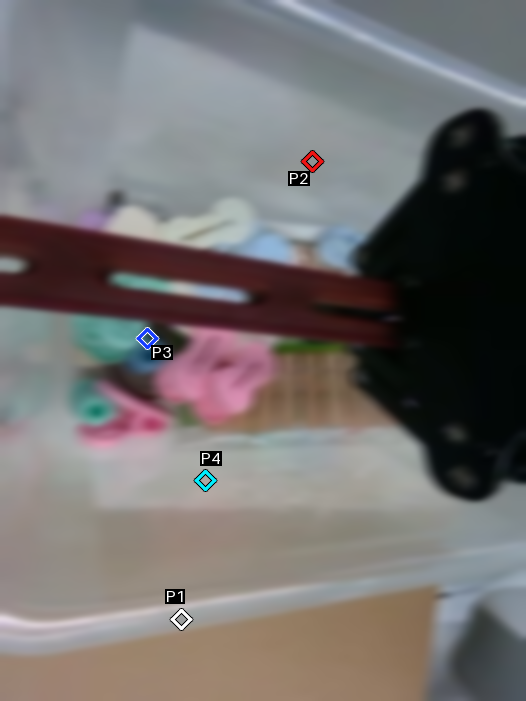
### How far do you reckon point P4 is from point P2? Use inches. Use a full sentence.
The real-world distance between point P4 and point P2 is approximately 8.6 in.

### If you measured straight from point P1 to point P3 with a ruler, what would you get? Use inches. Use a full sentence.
The direct distance between point P1 and point P3 works out to 5.7 in.

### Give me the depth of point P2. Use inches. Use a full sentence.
From the lens, point P2 is about 11.3 in away.

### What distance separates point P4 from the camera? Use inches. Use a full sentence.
Point P4 appears at a camera distance of 10.3 in.

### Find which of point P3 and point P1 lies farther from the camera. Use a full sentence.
Of point P3 and point P1, the camera is farther from point P3.

